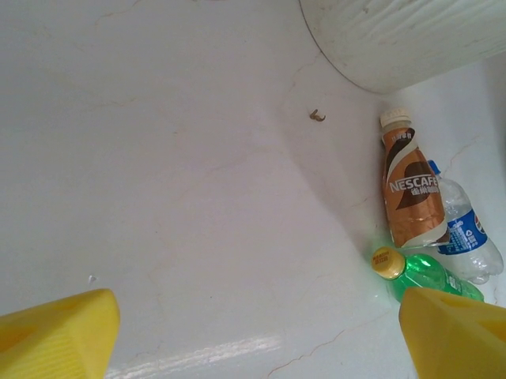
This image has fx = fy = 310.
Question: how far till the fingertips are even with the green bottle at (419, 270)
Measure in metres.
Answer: 0.182 m

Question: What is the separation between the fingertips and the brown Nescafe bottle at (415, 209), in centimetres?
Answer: 28.4 cm

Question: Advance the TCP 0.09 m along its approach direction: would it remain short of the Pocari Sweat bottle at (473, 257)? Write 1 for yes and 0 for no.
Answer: 1

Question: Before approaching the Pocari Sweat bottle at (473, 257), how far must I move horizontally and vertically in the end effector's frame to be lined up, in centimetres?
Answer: 25.6 cm to the right, 15.7 cm down

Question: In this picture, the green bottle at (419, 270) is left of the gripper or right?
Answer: Right

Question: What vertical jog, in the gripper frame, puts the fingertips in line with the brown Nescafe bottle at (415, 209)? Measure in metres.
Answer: 0.087 m down

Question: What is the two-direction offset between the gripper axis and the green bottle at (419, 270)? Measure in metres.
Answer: 0.168 m to the right, 0.141 m down

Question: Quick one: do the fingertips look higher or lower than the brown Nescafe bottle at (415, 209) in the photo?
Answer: Lower

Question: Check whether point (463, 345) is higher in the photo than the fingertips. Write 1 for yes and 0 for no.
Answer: 0

